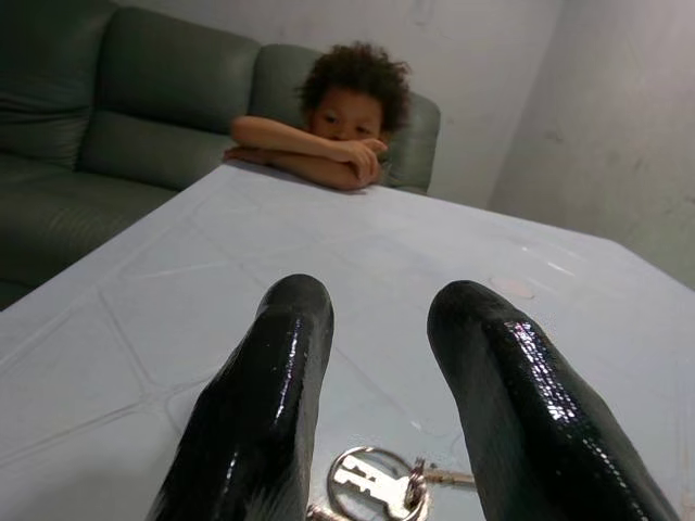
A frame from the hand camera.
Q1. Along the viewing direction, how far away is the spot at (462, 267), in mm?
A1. Approx. 520 millimeters.

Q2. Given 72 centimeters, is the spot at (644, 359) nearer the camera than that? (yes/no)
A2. Yes.

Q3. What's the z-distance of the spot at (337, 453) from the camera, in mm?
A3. Approx. 211 millimeters.

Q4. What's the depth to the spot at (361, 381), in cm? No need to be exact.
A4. Approx. 27 centimeters.

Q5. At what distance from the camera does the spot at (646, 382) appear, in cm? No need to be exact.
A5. Approx. 37 centimeters.

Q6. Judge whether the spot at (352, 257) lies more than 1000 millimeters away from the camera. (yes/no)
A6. No.

